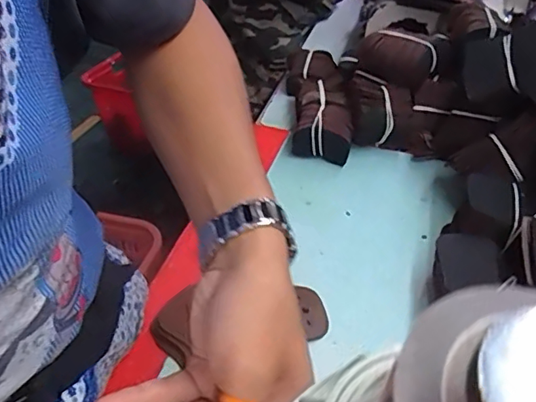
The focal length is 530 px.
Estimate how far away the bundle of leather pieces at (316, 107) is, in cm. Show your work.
Endpoints: (317, 50), (325, 160)
True span ≈ 17.3 cm
Span in pixels = √((325 - 317)² + (160 - 50)²) = 110 px
Distance = focal length × true span / span in pixels = 530 × 17.3 / 110 = 83.4 cm
